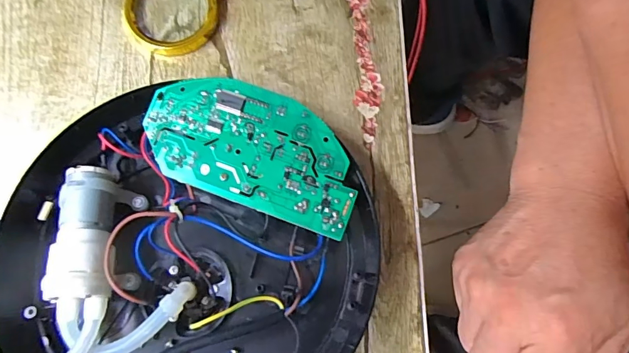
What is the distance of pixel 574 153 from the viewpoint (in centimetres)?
25.6

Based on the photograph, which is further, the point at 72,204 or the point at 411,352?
the point at 411,352

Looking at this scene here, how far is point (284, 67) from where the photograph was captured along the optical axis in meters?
0.33

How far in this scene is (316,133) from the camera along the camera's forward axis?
27.2 centimetres

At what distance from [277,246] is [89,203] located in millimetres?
115

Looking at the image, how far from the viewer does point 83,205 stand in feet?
0.82

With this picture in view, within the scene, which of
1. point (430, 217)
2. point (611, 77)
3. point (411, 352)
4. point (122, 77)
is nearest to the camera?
point (611, 77)

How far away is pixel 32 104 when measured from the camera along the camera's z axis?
31.7 centimetres

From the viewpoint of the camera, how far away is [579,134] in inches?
10.05

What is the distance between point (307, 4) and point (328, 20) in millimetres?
22

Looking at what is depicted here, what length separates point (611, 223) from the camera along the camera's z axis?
242mm

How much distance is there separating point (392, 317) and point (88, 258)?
0.19 meters

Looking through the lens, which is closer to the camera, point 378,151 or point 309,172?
point 309,172

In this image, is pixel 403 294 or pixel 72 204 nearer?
pixel 72 204

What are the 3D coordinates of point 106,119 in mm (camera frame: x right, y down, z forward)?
(-138, -38, 287)

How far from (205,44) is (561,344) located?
30.1 cm

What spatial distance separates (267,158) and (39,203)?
15.0 cm

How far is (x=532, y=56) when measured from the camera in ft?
0.93

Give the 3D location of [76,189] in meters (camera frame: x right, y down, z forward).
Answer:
(-0.139, 0.007, 0.252)

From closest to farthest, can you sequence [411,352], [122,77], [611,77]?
[611,77] < [411,352] < [122,77]

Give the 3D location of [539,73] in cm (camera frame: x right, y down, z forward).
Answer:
(14.3, -6.5, 27.5)

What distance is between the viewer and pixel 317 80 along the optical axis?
326 mm

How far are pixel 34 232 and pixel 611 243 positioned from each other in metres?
0.34
